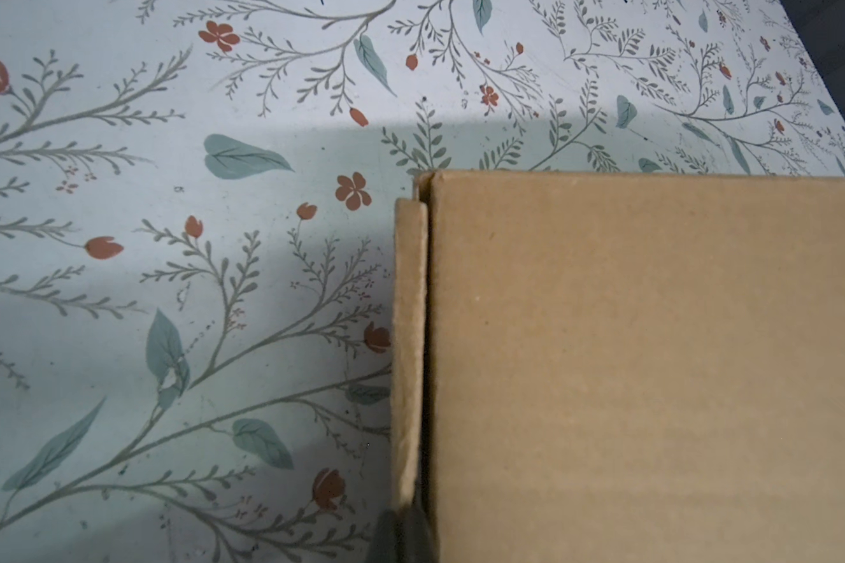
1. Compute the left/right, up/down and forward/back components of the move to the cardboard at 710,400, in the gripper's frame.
Right 74 mm, up 21 mm and forward 17 mm
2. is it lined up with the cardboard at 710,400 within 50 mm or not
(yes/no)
No
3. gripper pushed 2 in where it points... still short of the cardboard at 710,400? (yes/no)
No
